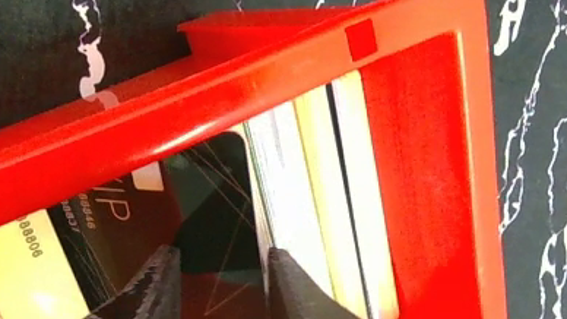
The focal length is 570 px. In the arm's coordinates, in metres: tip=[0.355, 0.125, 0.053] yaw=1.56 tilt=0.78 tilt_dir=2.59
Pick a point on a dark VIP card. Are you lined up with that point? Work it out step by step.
Dark VIP card: at (221, 315)
Where the gripper would land if lowered vertically: (225, 265)
Gap right in the image ≈ -0.005 m
Gap up in the image ≈ -0.011 m
Image right, in the arm's axes = (cos(yaw), sin(yaw)) = (cos(1.56), sin(1.56)) = (0.011, 1.000)
Image up, in the arm's axes = (-sin(yaw), cos(yaw)) = (-1.000, 0.011)
Move = gap right × image right + gap up × image up = -0.005 × (0.011, 1.000) + (-0.011) × (-1.000, 0.011) = (0.011, -0.005) m
Goal = tip + move = (0.355, 0.125) + (0.011, -0.005) = (0.366, 0.120) m
Length of the move = √(0.011² + (-0.005)²) = 0.012 m
Lined up (within 0.02 m)? 0.012 < 0.02, so yes
